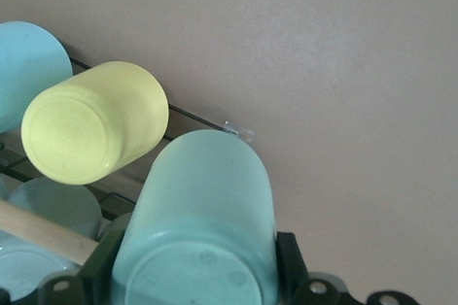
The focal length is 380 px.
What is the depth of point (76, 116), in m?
0.204
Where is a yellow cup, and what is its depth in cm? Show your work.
Pixel: (99, 120)
Edges: (72, 77), (118, 168)
Size in the image = sqrt((118 - 72)^2 + (168 - 77)^2) = 102 px
True size: about 5.9 cm
Depth = focal length * true size / size in the image = 380 * 5.9 / 102 = 22.0 cm
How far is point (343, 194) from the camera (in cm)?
37.9
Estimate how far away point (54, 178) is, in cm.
20.7
